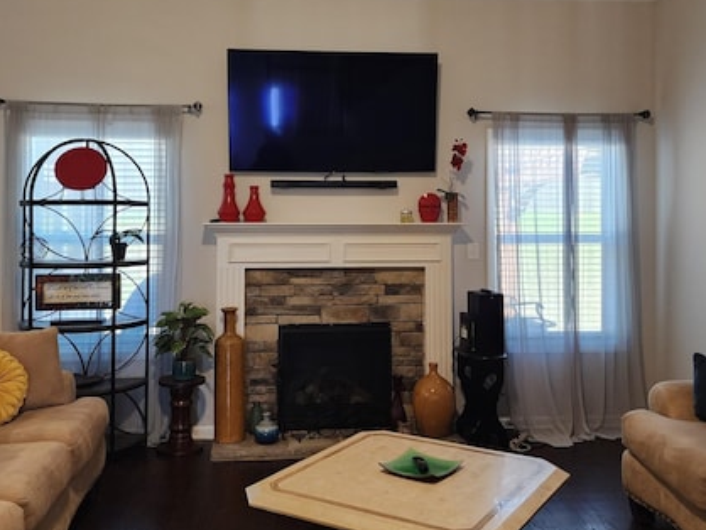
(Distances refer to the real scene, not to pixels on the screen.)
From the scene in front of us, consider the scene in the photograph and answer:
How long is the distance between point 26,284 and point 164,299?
0.86 metres

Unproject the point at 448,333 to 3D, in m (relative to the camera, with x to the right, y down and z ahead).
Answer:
(0.64, 0.45, 4.33)

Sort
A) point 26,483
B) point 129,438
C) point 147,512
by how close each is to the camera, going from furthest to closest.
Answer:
point 129,438 → point 147,512 → point 26,483

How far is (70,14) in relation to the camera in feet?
13.3

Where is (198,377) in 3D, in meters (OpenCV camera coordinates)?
(-0.96, 0.69, 4.02)

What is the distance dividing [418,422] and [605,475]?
1112 millimetres

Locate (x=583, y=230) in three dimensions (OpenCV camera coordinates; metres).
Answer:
(1.60, -0.25, 4.43)

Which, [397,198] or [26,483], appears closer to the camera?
[26,483]

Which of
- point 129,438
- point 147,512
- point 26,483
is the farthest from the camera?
point 129,438

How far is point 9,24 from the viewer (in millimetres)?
4016

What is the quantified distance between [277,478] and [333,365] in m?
1.82

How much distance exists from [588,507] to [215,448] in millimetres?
2135

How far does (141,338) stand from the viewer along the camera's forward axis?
13.7 ft

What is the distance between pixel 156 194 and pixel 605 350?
3226 millimetres

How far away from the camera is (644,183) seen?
4.51 metres

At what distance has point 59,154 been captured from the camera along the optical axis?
13.3 ft

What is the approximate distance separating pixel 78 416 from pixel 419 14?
327cm

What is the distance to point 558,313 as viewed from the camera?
4.43 m

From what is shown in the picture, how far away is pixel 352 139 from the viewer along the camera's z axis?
4.26m

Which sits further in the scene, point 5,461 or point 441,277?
point 441,277

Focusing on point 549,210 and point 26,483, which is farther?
point 549,210

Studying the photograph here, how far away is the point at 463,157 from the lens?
436 centimetres

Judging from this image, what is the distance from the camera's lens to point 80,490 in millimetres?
3036
